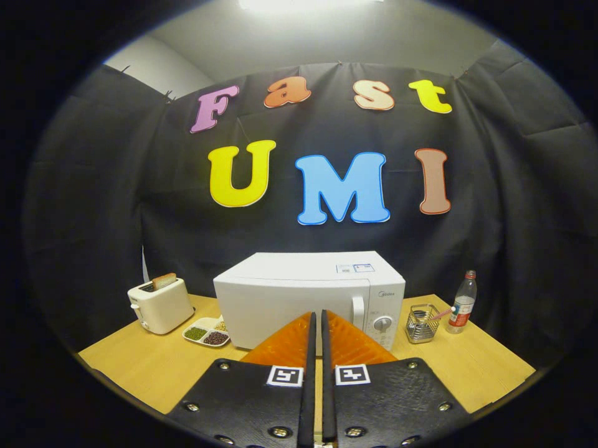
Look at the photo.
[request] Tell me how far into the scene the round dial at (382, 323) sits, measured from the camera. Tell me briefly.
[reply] Somewhere near 342 mm.
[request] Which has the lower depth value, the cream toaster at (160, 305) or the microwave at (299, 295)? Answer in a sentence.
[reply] That's the microwave.
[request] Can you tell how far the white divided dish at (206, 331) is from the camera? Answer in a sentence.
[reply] I'd say 500 mm.
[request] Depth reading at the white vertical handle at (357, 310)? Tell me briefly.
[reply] Around 333 mm.
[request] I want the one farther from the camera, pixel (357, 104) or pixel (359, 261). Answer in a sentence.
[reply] Pixel (357, 104) is deeper.
